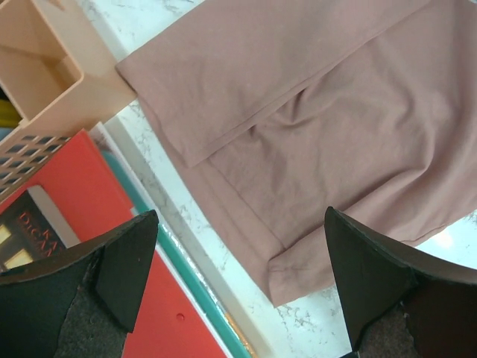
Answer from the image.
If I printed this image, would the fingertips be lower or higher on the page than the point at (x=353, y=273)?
Higher.
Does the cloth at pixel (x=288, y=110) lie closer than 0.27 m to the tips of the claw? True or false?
True.
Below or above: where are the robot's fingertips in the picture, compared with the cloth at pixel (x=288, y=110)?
Below.
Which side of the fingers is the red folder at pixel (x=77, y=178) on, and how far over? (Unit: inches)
Left 6.3 in.
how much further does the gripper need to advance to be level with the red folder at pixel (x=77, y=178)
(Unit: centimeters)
Approximately 10.1 cm.
